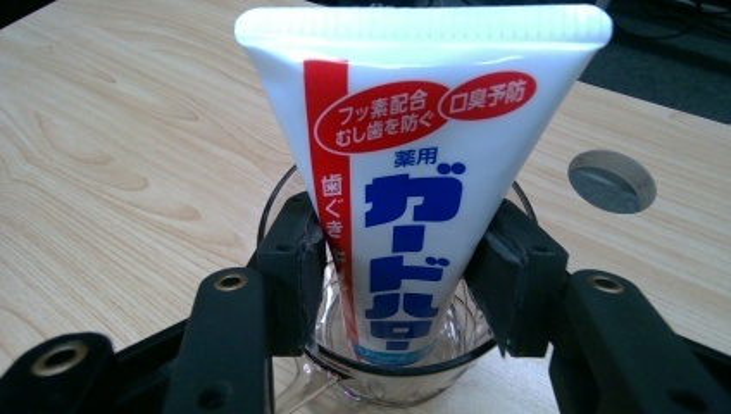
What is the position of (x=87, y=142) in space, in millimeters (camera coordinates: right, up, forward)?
(-204, 47, 273)

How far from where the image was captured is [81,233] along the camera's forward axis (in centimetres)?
22.9

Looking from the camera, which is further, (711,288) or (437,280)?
(711,288)

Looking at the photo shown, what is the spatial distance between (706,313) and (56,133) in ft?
1.396

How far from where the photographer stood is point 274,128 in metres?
0.270

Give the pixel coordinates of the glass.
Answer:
(388,380)

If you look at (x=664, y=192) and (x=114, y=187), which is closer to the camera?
(x=664, y=192)

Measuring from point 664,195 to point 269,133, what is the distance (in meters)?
0.254

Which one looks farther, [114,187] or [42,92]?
[42,92]

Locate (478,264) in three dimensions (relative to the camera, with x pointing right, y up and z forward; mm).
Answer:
(27, -14, 90)

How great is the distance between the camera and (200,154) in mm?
259

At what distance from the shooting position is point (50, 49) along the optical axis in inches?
13.52

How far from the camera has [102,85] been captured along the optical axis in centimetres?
31.0

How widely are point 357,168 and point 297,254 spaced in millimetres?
22

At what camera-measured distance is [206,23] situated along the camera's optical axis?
354 mm

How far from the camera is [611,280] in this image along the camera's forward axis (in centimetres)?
7.0

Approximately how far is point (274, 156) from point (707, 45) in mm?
1693

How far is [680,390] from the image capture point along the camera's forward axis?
4.7 cm
